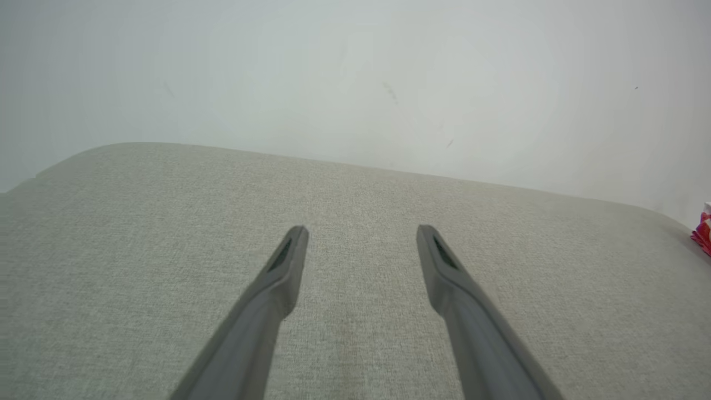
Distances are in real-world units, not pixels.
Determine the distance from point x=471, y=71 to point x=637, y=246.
38.3cm
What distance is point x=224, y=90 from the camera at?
51.4cm
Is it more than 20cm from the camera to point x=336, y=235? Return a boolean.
true
